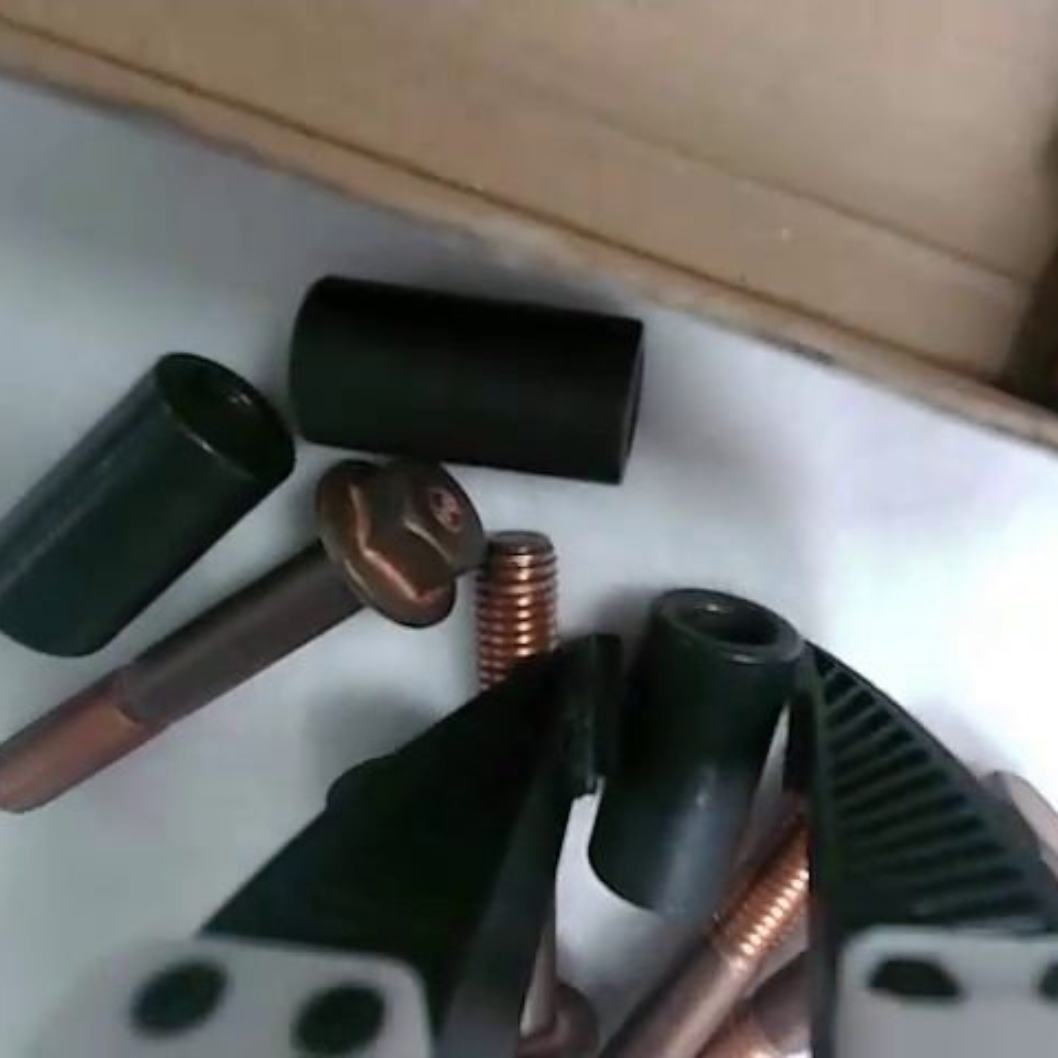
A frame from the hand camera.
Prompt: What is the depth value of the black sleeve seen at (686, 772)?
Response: Estimated at 0.115 m.

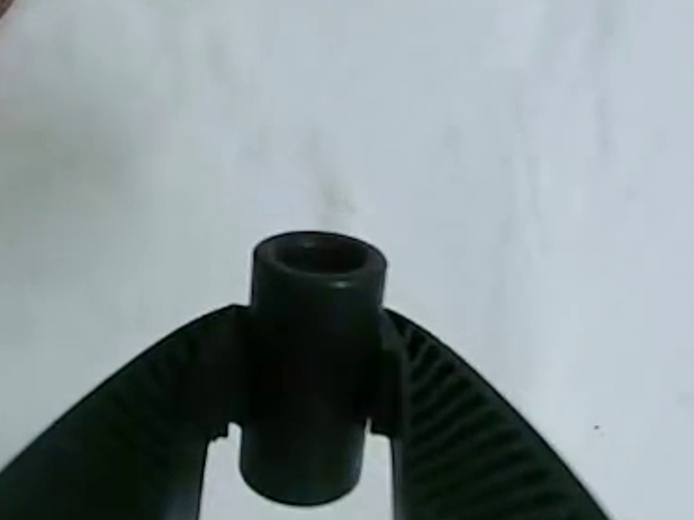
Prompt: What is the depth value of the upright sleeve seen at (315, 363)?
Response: Estimated at 0.125 m.

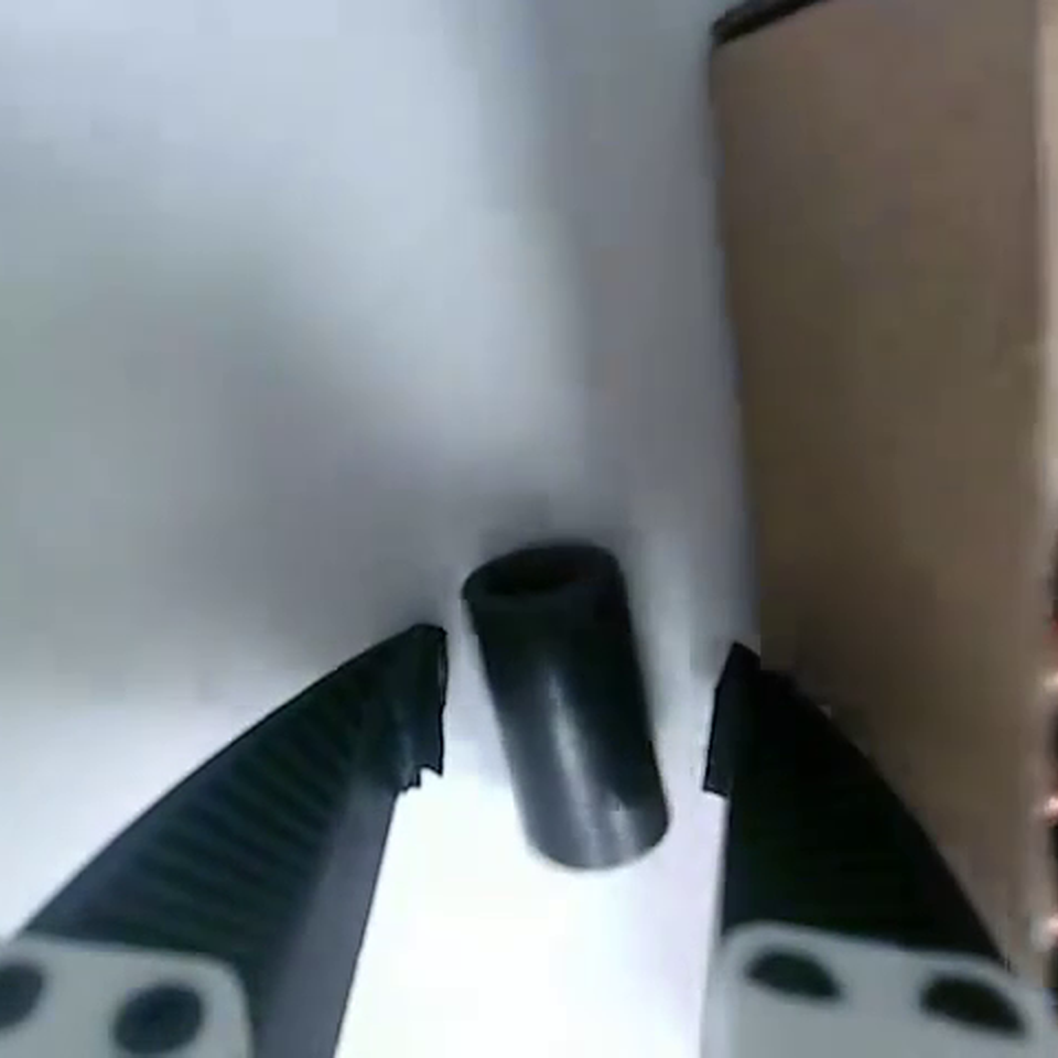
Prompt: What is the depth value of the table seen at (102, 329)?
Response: Estimated at 0.110 m.

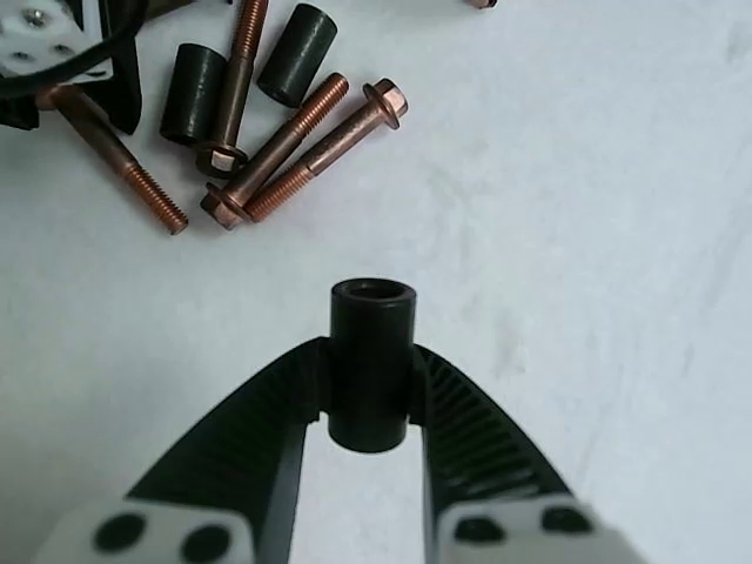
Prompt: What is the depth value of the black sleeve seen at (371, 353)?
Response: Estimated at 0.125 m.

